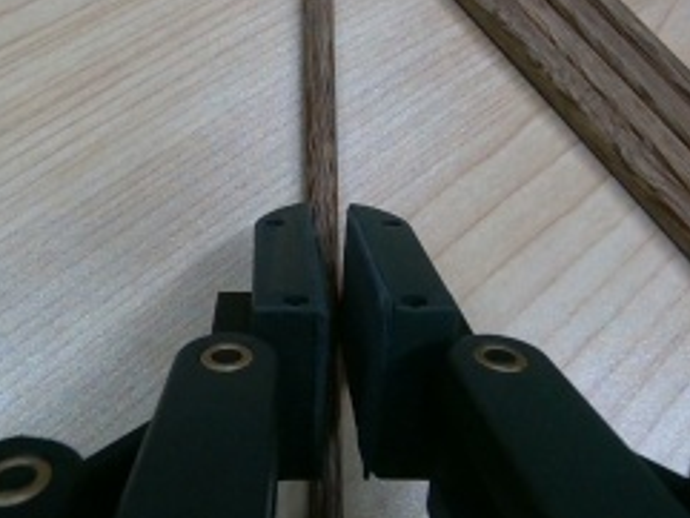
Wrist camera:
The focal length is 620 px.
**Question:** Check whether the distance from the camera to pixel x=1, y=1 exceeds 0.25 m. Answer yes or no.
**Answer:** No.

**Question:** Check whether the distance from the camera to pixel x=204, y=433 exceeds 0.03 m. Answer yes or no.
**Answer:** Yes.

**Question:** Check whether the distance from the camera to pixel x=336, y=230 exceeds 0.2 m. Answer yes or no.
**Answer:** No.

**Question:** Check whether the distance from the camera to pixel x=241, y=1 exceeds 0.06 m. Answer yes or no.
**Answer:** Yes.

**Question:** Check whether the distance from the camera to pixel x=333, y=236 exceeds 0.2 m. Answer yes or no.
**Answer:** No.

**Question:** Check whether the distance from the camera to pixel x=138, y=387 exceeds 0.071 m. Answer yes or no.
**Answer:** Yes.

